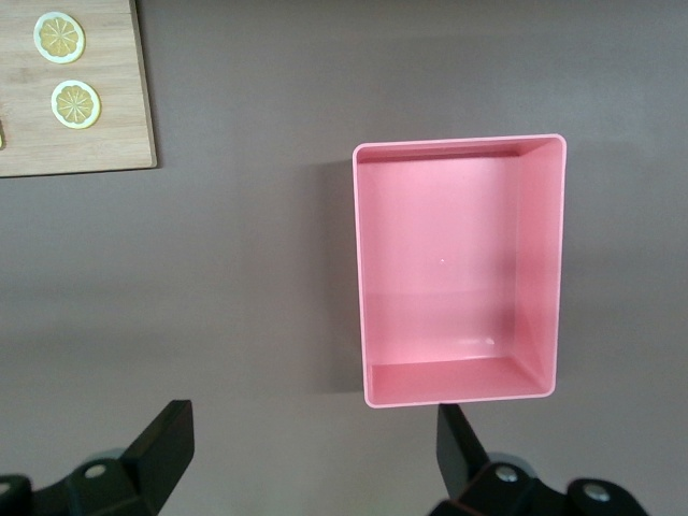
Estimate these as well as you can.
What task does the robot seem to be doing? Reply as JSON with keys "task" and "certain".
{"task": "possibly moving or grasping the pink container", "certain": false}

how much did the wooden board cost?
Can't tell the board's price from a photo.

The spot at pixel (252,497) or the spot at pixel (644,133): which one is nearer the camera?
The spot at pixel (644,133) sits closer.

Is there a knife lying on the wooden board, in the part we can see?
No, no knife visible there.

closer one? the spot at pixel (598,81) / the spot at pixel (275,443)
That's the spot at pixel (598,81).

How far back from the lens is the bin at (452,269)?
Depth: 59.0 cm.

